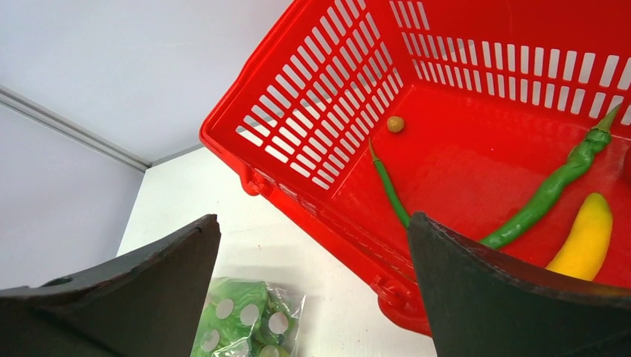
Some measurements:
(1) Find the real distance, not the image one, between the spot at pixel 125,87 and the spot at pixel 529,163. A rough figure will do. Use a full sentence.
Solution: The distance from the spot at pixel 125,87 to the spot at pixel 529,163 is 30in.
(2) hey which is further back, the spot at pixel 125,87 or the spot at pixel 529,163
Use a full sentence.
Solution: For the spot at pixel 125,87 versus the spot at pixel 529,163, the deeper object is the spot at pixel 125,87.
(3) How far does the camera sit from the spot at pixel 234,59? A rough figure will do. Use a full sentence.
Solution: The photo places the spot at pixel 234,59 at a depth of 25in.
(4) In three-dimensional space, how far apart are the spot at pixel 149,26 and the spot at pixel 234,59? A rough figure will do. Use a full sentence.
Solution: A straight line from the spot at pixel 149,26 to the spot at pixel 234,59 would be 6in long.
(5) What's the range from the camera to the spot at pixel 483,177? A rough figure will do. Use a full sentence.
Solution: The camera is separated from the spot at pixel 483,177 by 16in.
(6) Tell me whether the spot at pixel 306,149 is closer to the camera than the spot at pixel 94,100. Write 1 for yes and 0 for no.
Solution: 1
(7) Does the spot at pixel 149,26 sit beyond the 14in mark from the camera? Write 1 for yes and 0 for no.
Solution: 1
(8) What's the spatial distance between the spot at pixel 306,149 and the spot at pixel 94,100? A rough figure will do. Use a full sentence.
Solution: Measured point to point, the spot at pixel 306,149 and the spot at pixel 94,100 are 21in apart.
